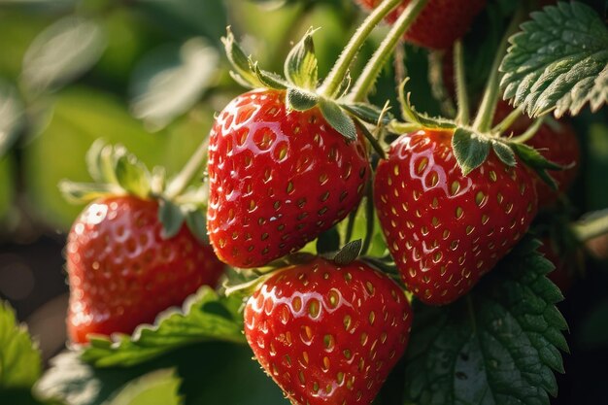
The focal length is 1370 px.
### What's the distance from my viewpoint to the strawberry stem at x=495, y=78?
About 265 millimeters.

### What's the distance from my viewpoint to the green leaf at x=171, y=331?
About 284 millimeters.

### What's the distance from my viewpoint to the small strawberry at x=283, y=160?
About 246 millimeters.

### What's the distance from my viewpoint to the spot at x=313, y=261?
About 256 millimeters.

### What's the distance from my viewpoint to the green calyx at x=302, y=85?
About 254 millimeters.

